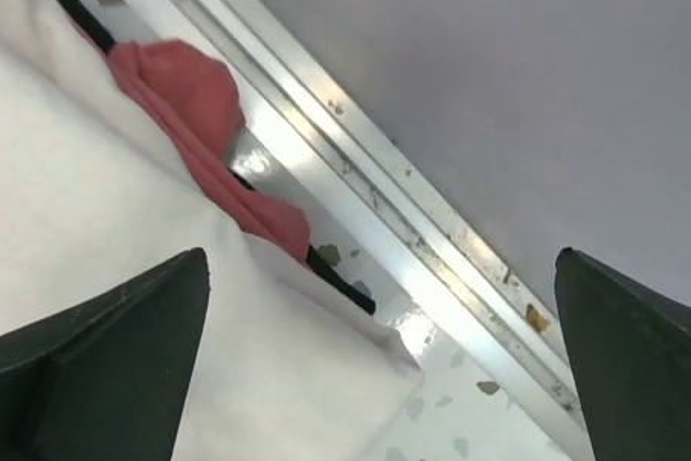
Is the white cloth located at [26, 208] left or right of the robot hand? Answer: left
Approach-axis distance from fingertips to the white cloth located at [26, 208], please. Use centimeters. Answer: 3.4 cm
